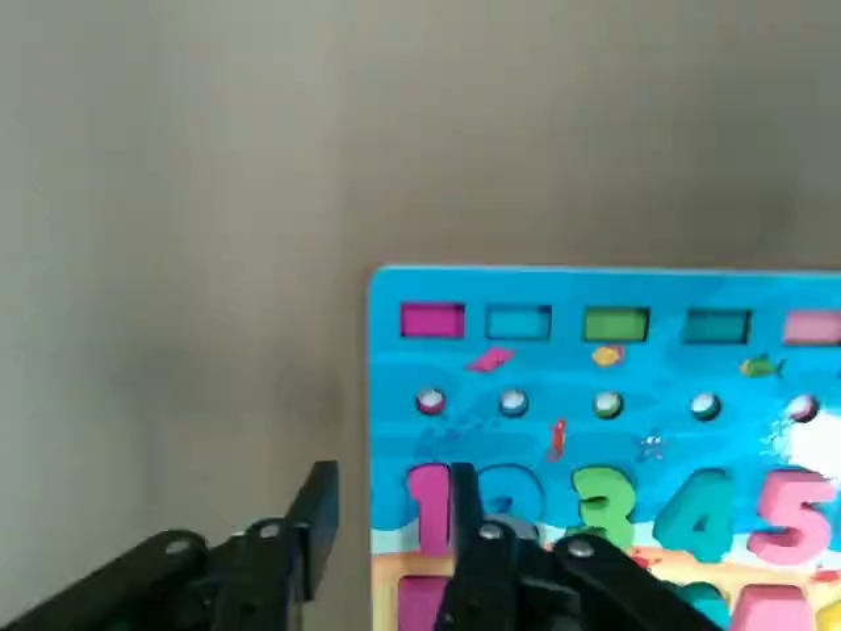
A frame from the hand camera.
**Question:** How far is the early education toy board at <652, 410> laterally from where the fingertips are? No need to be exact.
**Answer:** Right by 9 centimetres

